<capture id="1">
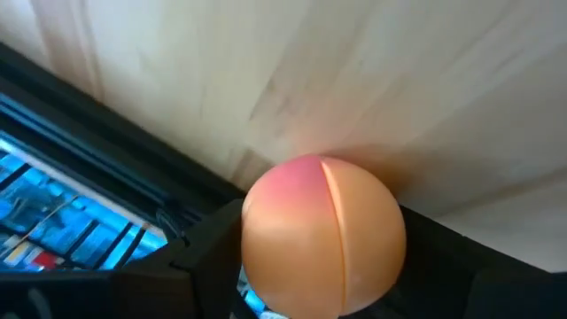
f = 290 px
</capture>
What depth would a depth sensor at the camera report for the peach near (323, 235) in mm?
roughly 74 mm
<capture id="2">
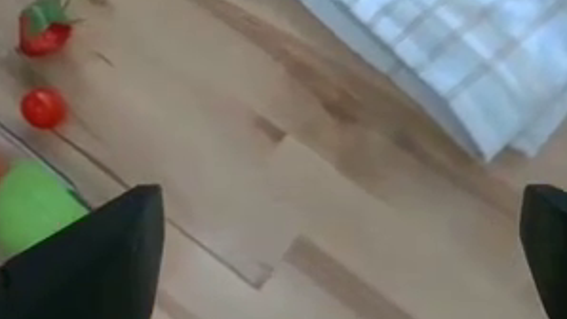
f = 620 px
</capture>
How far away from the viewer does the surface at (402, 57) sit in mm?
roughly 365 mm
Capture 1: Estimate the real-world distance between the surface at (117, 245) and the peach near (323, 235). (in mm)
roughly 3601 mm
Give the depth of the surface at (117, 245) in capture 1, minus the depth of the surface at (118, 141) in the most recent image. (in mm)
2665 mm
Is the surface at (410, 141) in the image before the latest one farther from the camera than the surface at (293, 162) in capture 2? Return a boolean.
false
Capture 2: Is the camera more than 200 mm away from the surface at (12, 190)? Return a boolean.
true
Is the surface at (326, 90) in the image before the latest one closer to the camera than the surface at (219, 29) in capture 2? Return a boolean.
true
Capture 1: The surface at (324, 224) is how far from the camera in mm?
roughly 75 mm
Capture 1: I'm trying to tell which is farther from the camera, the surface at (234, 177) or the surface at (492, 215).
the surface at (234, 177)
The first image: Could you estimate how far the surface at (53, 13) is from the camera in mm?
roughly 108 mm
